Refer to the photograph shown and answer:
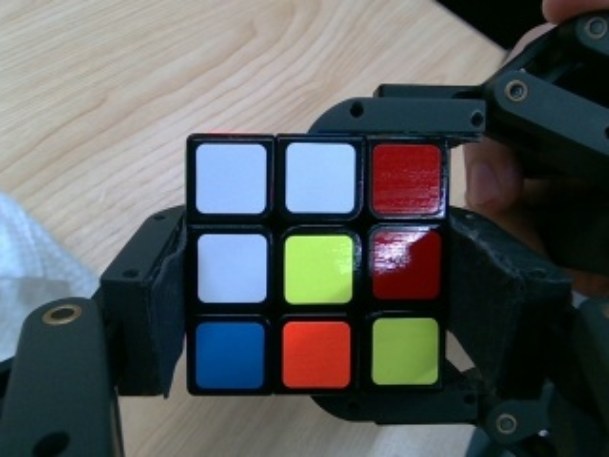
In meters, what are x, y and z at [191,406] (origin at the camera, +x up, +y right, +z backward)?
(-0.073, -0.046, -0.165)

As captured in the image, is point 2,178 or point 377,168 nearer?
point 377,168

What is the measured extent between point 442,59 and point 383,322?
0.34 m

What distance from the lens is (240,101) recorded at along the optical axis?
0.26 meters

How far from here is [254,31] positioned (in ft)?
0.98

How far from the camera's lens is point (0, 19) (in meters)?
0.22

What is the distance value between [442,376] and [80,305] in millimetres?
75

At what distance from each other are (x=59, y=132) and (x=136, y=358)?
0.587 ft

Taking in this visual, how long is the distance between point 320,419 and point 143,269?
14.0 centimetres

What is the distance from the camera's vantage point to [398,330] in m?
0.09

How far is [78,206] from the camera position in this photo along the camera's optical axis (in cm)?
18.8

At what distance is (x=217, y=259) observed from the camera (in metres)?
0.09

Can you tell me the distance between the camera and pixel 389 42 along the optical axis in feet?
1.16

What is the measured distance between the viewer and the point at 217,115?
0.25m

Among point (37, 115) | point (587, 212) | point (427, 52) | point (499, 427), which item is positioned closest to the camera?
point (499, 427)

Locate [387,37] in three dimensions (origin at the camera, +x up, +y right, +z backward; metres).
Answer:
(0.162, 0.070, -0.357)

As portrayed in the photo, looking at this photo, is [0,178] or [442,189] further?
[0,178]

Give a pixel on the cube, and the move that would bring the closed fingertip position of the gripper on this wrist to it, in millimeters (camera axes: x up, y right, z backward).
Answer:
[318,267], offset (-6, 3, 23)
